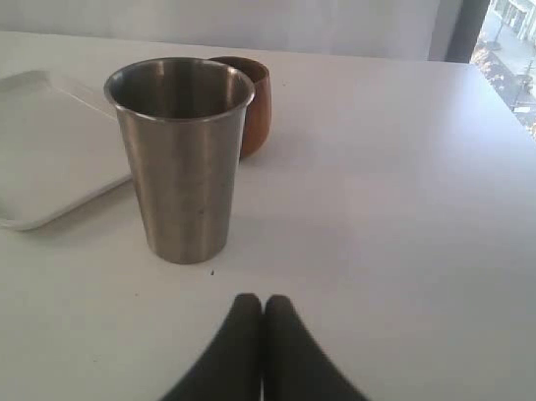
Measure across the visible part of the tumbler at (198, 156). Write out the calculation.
Physical span: about 13.5 cm
Edges: (170, 58), (223, 245)
Span in pixels = sqrt((223 - 170)^2 + (245 - 58)^2) = 194 px
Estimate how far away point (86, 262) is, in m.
0.345
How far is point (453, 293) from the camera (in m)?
0.338
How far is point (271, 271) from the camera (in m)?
0.345
